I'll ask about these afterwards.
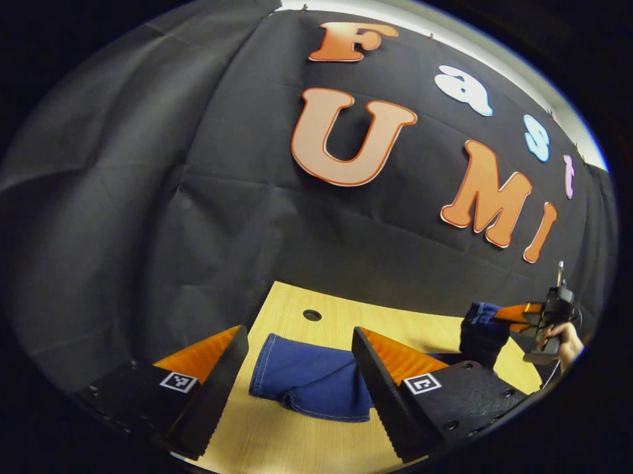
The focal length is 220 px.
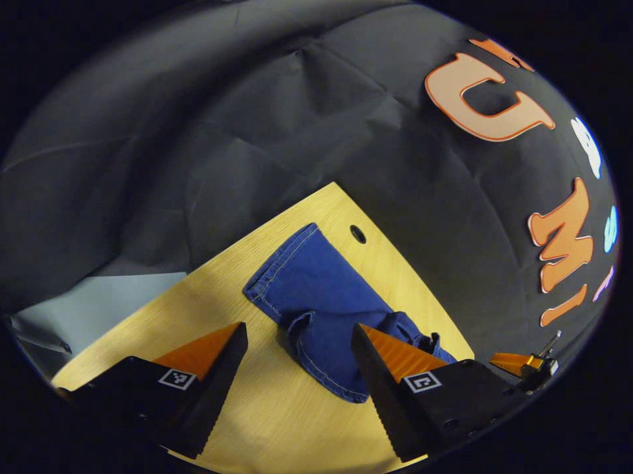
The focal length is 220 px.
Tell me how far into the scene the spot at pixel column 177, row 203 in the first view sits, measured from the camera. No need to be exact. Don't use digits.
Fifty centimetres

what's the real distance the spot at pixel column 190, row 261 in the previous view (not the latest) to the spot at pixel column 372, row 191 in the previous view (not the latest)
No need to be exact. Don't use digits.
Fifty-seven centimetres

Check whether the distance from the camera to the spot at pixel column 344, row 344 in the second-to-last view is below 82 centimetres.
Yes

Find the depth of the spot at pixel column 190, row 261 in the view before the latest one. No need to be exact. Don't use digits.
Fifty-four centimetres

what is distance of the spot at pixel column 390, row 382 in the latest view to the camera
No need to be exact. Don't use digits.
Seven centimetres

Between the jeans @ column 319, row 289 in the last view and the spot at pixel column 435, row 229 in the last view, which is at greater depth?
The spot at pixel column 435, row 229 in the last view

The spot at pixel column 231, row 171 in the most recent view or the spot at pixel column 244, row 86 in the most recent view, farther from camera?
The spot at pixel column 231, row 171 in the most recent view

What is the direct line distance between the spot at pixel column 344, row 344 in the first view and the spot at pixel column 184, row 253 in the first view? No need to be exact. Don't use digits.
Fifty-four centimetres

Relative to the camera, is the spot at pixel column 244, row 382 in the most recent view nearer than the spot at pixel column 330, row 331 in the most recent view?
Yes

